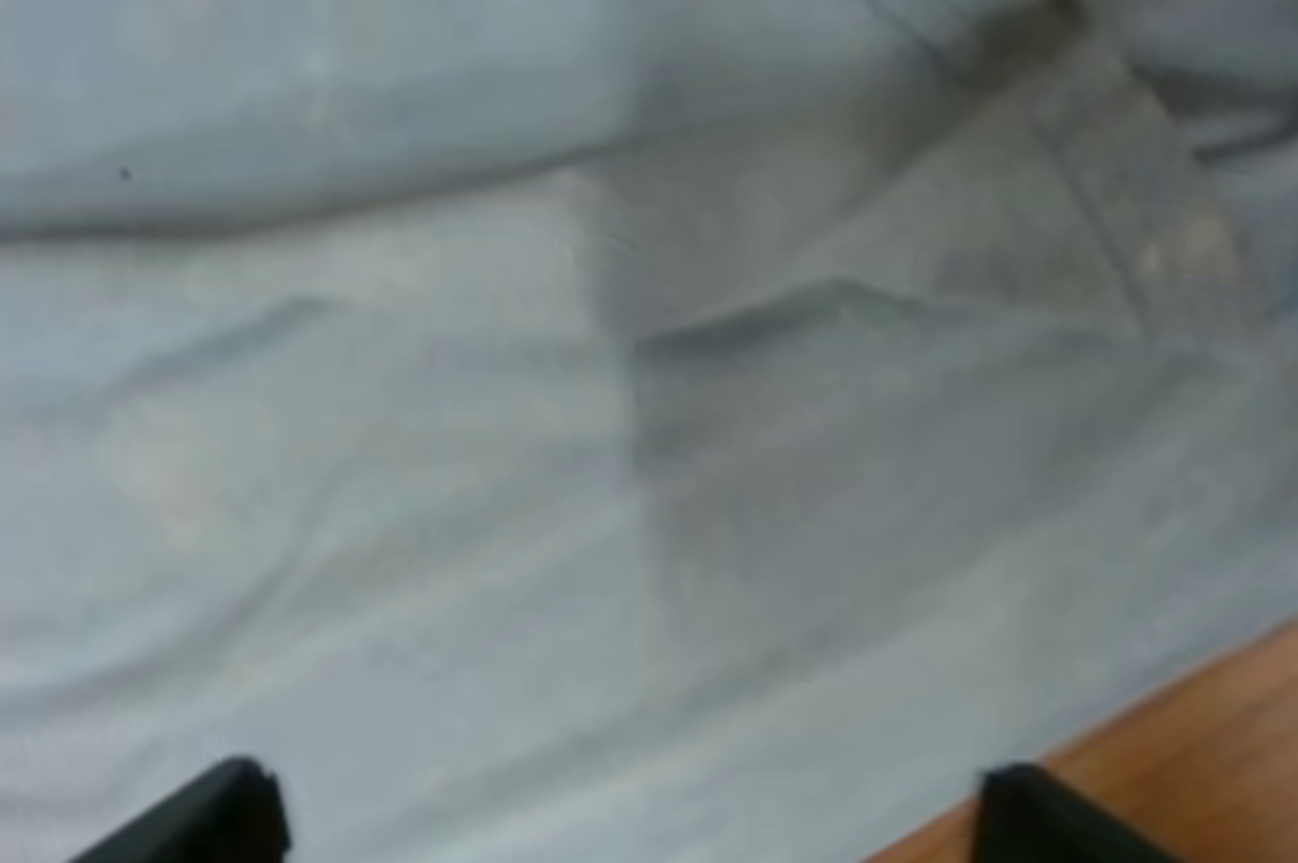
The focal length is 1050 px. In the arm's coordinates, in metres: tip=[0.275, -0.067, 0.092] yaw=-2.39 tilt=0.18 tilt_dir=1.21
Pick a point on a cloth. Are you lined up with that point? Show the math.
Cloth: pixel (523, 342)
Spot straight below the gripper: (722, 357)
Offset right in the picture: about -0.035 m
Offset up in the picture: about 0.000 m
Picture right, in the arm's axes = (cos(yaw), sin(yaw)) = (cos(-2.39), sin(-2.39)) = (-0.731, -0.683)
Picture up, in the arm's axes = (-sin(yaw), cos(yaw)) = (0.683, -0.731)
Move = offset right * picture right + offset up * picture up = -0.035 * (-0.731, -0.683) + 0.000 * (0.683, -0.731) = (0.026, 0.024) m
Target = tip + move = (0.275, -0.067) + (0.026, 0.024) = (0.301, -0.043) m
Length of the move = sqrt(0.026^2 + 0.024^2) = 0.035 m
Lined up (within 0.02 m)? 0.035 >= 0.02, so no
